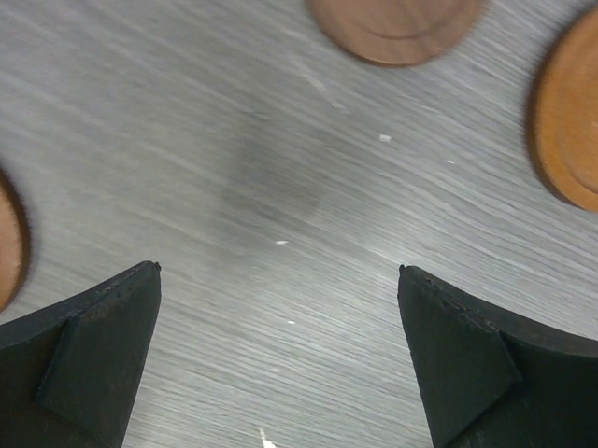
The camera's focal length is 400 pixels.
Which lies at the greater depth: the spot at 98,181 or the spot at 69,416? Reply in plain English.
The farther one is the spot at 98,181.
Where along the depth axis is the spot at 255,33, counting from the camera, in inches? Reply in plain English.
7.1 in from the camera.
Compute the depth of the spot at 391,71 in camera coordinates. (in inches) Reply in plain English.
The depth is 7.6 in.
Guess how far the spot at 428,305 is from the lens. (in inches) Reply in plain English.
About 4.8 in from the camera.
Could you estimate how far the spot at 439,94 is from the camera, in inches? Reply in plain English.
It's roughly 7.8 in from the lens.
